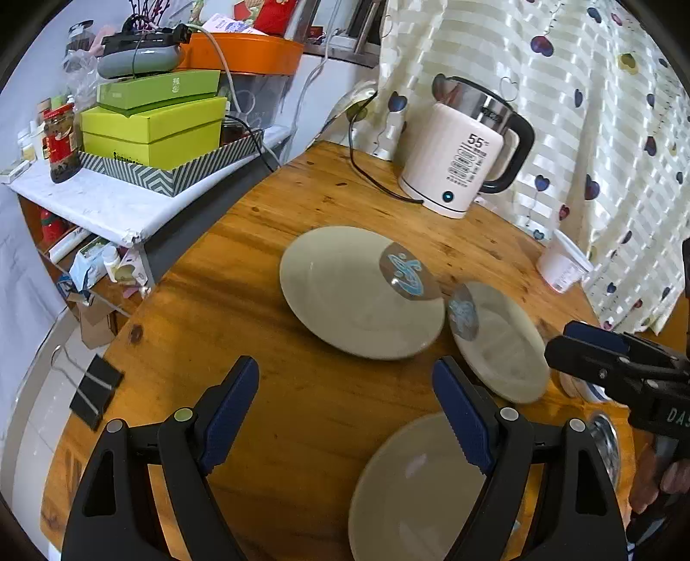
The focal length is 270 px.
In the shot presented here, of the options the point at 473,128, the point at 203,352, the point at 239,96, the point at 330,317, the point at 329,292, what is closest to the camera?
the point at 203,352

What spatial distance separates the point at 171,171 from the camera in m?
0.238

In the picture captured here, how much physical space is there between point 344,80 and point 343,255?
484 mm

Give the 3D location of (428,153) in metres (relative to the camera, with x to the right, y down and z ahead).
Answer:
(0.140, -0.223, 0.381)

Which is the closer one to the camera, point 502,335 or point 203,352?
point 203,352

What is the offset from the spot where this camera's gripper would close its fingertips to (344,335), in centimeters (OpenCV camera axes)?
(0.1, -0.1, 6.1)

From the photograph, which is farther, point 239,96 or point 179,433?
point 239,96

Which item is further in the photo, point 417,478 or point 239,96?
point 239,96

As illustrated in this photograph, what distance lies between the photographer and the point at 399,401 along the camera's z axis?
7.14 inches

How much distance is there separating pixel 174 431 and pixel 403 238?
0.318 meters

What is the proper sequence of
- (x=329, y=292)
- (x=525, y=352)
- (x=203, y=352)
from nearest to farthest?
(x=203, y=352), (x=329, y=292), (x=525, y=352)

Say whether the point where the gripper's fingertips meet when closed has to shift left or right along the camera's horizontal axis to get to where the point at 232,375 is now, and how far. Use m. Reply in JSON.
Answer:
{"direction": "left", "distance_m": 0.042}

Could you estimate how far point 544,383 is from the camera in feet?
0.673

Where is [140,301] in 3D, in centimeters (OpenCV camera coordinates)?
(-41.4, 2.5, 42.7)

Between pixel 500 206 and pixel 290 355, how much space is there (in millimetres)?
611

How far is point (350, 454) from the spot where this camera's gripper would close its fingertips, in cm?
7.3

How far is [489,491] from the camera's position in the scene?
0.138ft

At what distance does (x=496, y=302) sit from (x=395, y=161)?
412 mm

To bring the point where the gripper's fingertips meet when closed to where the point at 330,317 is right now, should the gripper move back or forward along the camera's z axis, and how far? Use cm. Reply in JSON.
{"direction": "forward", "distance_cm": 7.0}

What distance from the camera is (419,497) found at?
0.421 feet

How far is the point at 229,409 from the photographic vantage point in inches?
3.06

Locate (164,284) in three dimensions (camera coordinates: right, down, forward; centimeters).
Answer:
(-14.9, -0.4, 18.6)

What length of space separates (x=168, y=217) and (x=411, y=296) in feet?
0.939

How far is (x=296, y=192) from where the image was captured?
33.2 cm

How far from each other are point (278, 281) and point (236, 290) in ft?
0.123

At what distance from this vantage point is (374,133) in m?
0.513

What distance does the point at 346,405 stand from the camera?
16.9 cm
